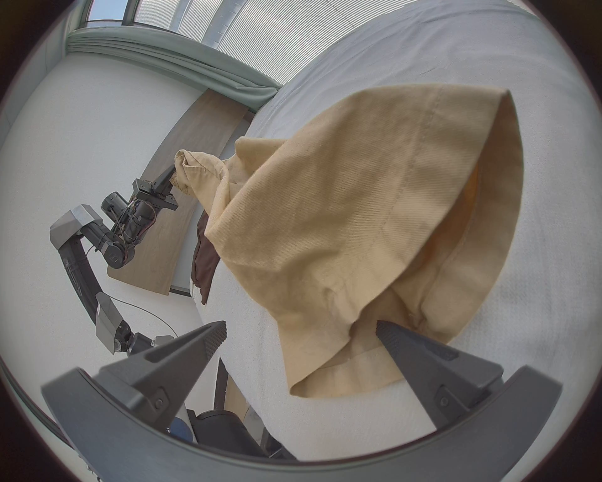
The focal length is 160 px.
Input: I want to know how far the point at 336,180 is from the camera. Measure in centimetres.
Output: Depth: 7.1 cm.
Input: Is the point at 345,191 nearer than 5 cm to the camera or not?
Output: no
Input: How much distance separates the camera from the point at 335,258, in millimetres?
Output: 85 mm, roughly.
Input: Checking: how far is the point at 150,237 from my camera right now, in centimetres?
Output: Maybe 69.1 cm.
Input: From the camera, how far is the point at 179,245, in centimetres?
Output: Approximately 79.7 cm.
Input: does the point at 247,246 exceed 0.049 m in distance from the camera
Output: yes
